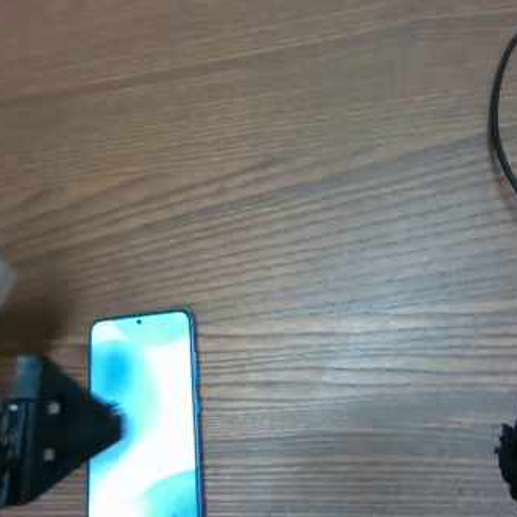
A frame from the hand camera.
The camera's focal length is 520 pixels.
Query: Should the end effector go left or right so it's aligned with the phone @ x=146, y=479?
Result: Left.
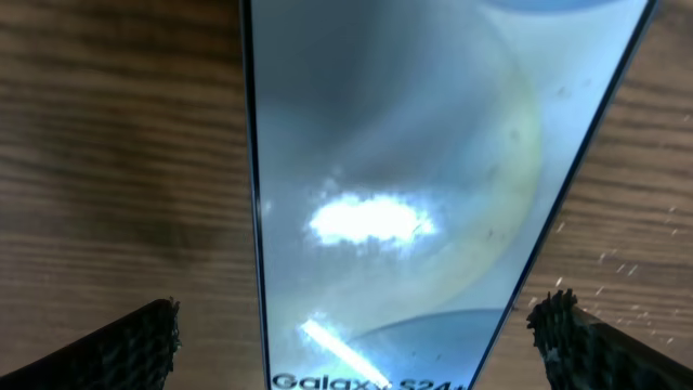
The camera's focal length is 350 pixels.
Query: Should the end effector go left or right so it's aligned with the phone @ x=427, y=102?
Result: Right.
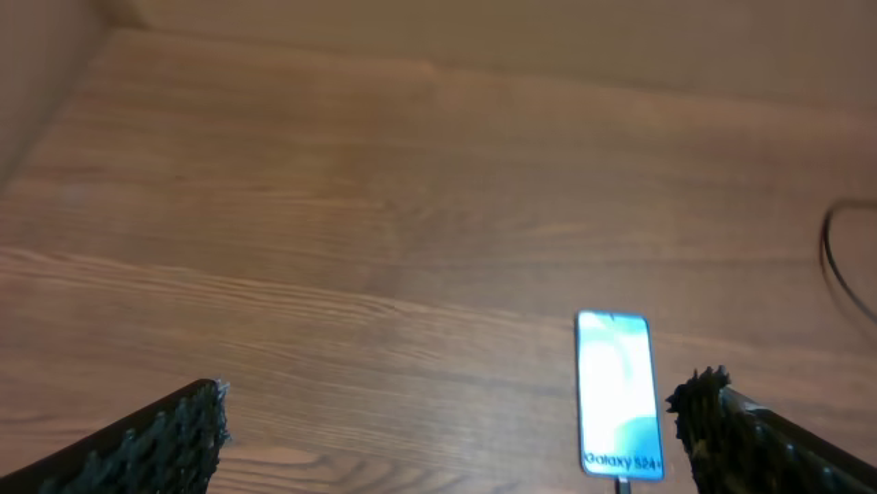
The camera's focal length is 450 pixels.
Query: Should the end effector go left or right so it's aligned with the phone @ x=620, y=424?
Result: Right.
